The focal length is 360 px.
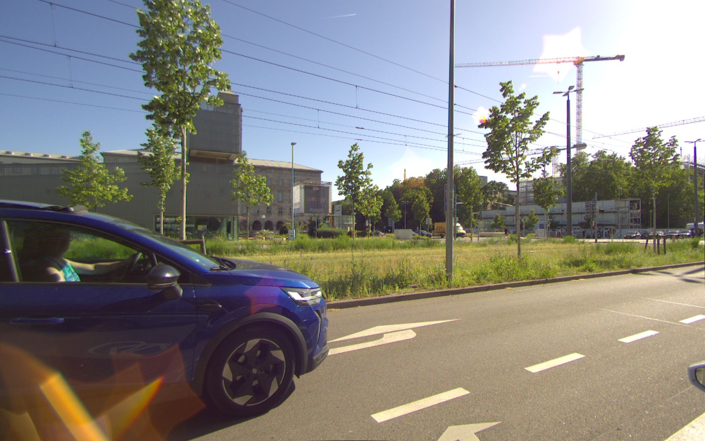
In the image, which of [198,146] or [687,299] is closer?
[687,299]

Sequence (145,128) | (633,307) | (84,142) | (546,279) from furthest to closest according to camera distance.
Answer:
(84,142) → (145,128) → (546,279) → (633,307)

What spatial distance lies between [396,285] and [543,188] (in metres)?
29.3

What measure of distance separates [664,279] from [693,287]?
118 centimetres

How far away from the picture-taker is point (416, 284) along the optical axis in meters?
7.87

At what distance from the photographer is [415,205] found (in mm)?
54191

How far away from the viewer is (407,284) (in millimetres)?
7945

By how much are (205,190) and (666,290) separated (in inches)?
1362

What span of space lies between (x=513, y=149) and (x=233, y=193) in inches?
1173

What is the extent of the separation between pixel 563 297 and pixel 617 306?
0.91 m

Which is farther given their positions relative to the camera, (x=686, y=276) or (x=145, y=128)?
(x=145, y=128)

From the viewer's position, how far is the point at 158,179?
51.5ft

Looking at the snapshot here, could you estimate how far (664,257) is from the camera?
558 inches

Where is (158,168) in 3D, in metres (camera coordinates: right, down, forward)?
(-8.41, -2.25, 15.46)

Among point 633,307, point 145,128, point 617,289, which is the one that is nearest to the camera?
point 633,307

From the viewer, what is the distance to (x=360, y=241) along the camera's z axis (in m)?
19.7

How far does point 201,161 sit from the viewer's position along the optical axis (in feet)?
114

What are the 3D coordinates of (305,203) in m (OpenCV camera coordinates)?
(-7.76, -2.90, 56.60)

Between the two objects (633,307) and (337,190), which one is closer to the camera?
(633,307)

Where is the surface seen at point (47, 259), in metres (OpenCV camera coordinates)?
(-1.93, 0.22, 2.27)

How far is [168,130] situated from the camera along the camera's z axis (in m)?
6.85

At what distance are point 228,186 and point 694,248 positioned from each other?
113 feet

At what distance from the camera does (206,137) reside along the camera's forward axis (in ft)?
115
